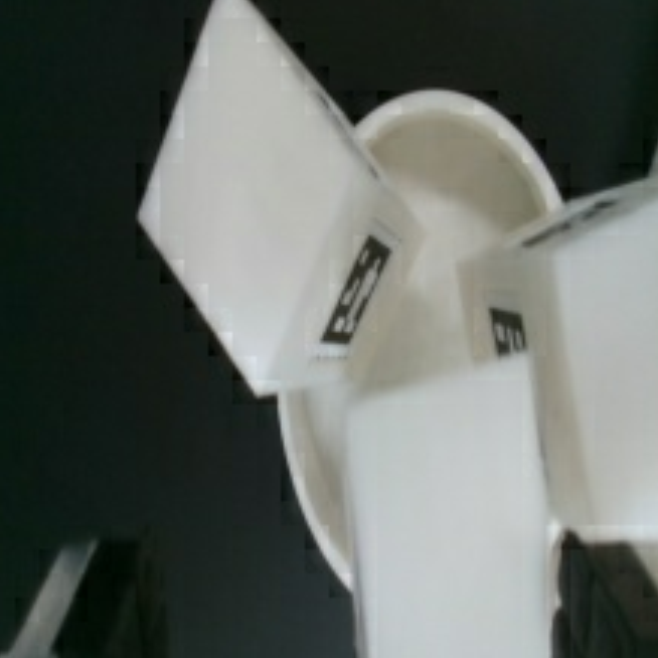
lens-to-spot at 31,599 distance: 23.7 centimetres
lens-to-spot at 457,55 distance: 17.5 centimetres
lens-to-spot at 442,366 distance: 18.3 centimetres
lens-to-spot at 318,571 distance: 20.2 centimetres
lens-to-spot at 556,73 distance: 16.8 centimetres
